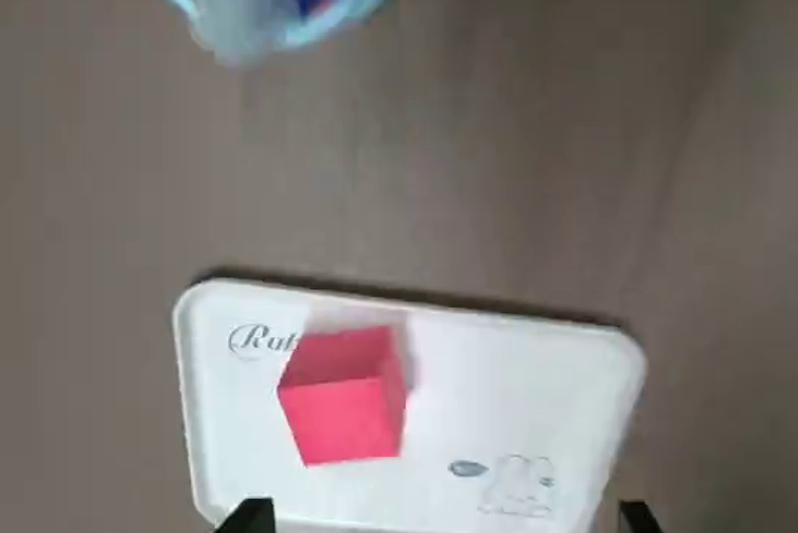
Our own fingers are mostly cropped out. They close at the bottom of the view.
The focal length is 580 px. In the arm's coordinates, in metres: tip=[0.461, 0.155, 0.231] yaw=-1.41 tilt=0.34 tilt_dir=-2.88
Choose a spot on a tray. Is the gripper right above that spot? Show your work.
Tray: pixel (524, 403)
Where the gripper would land: (459, 237)
Error right in the image ≈ 0.044 m
Error up in the image ≈ -0.128 m
Image right, in the arm's axes = (cos(yaw), sin(yaw)) = (cos(-1.41), sin(-1.41)) = (0.160, -0.987)
Image up, in the arm's axes = (-sin(yaw), cos(yaw)) = (0.987, 0.160)
Move = error right · image right + error up · image up = 0.044 · (0.160, -0.987) + (-0.128) · (0.987, 0.160) = (-0.119, -0.064) m
Goal = tip + move = (0.461, 0.155) + (-0.119, -0.064) = (0.342, 0.091) m
Distance to move = √((-0.119)² + (-0.064)²) = 0.135 m
Lined up (within 0.02 m)? 0.135 ≥ 0.02, so no
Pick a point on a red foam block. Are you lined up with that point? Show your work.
Red foam block: pixel (342, 394)
Where the gripper would land: (459, 237)
Error right in the image ≈ -0.071 m
Error up in the image ≈ -0.078 m
Image right, in the arm's axes = (cos(yaw), sin(yaw)) = (cos(-1.41), sin(-1.41)) = (0.160, -0.987)
Image up, in the arm's axes = (-sin(yaw), cos(yaw)) = (0.987, 0.160)
Move = error right · image right + error up · image up = -0.071 · (0.160, -0.987) + (-0.078) · (0.987, 0.160) = (-0.088, 0.058) m
Goal = tip + move = (0.461, 0.155) + (-0.088, 0.058) = (0.373, 0.213) m
Distance to move = √((-0.088)² + 0.058²) = 0.105 m
Lined up (within 0.02 m)? 0.105 ≥ 0.02, so no
